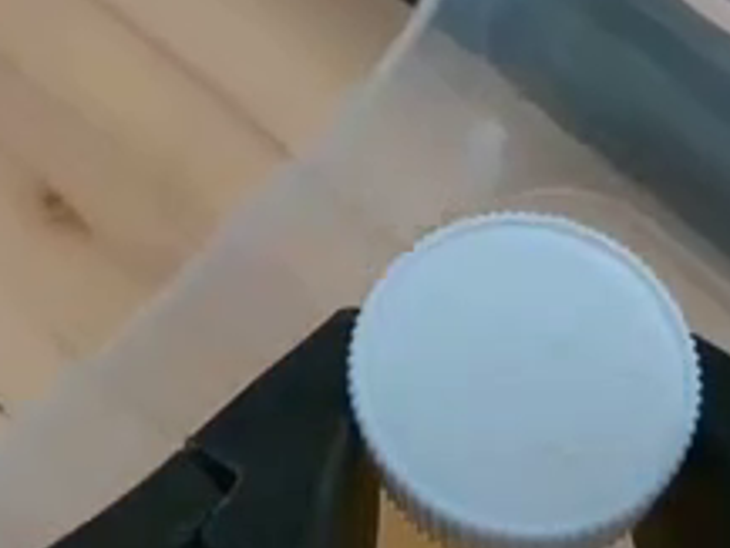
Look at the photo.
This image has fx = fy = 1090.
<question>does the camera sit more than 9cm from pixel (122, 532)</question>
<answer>no</answer>
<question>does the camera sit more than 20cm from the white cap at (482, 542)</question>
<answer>no</answer>
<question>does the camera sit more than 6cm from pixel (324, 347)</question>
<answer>yes</answer>
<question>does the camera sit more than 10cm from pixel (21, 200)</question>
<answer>yes</answer>
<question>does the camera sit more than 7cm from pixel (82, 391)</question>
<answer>yes</answer>
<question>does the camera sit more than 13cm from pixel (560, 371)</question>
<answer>no</answer>
